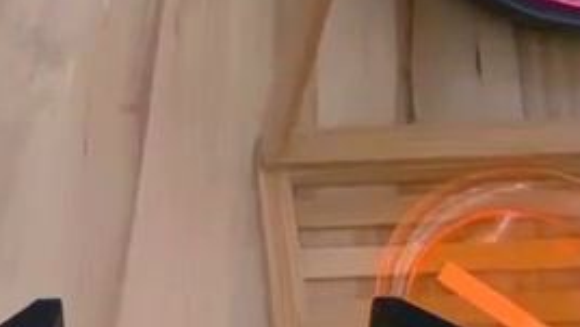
Looking at the spot at (267, 27) and the spot at (286, 282), the one further back is the spot at (267, 27).
The spot at (511, 128) is at a depth of 395 mm.
In camera coordinates, the spot at (258, 174) has a depth of 376 mm.
The distance of the spot at (100, 211) from the spot at (286, 282) is about 101 mm.
The distance between the lens and the spot at (154, 161) is 372 mm.
The range from the camera to the spot at (198, 87) is 397 mm.
The z-distance from the camera to the spot at (100, 211) is 355 mm.
